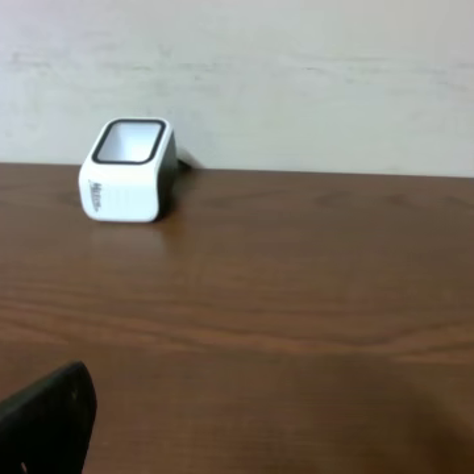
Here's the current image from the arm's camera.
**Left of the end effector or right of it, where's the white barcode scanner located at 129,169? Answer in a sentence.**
To bring the tool in line with the white barcode scanner located at 129,169, nudge it left.

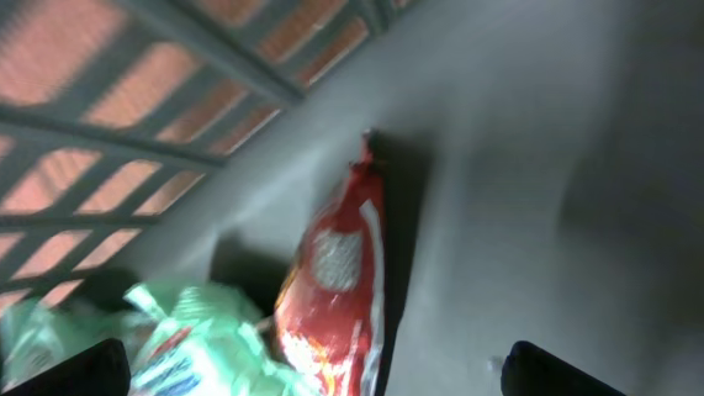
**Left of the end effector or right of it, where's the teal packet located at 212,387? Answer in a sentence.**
To bring the tool in line with the teal packet located at 212,387, nudge it left.

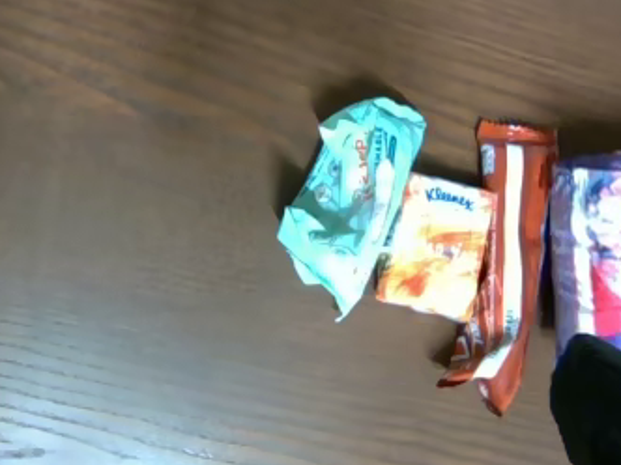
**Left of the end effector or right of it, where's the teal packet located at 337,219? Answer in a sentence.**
To bring the tool in line with the teal packet located at 337,219, nudge it right.

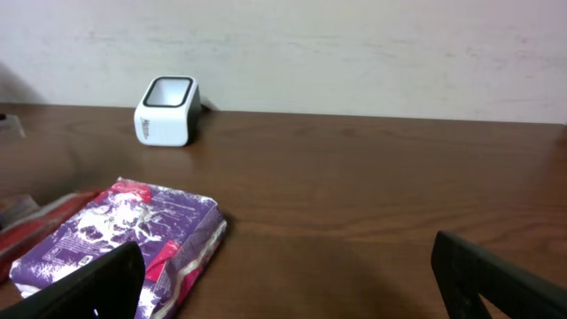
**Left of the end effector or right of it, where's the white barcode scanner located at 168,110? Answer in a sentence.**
To bring the tool in line with the white barcode scanner located at 168,110, nudge it left.

